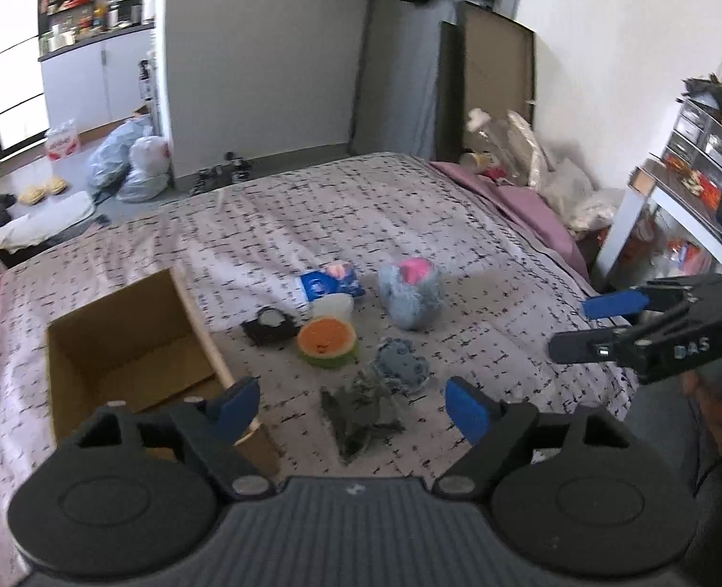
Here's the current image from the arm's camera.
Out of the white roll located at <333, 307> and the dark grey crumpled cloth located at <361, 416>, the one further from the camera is the white roll.
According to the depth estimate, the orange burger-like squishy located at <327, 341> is 0.354 m from the camera.
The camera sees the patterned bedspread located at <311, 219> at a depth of 0.569 m.
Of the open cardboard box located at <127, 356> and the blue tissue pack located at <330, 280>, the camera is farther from the blue tissue pack.
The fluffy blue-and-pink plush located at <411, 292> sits 0.381 m from the camera.
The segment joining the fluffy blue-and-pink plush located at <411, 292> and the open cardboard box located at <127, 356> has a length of 0.323 m.
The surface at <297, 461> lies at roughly 0.290 m from the camera.
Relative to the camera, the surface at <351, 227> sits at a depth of 0.565 m.
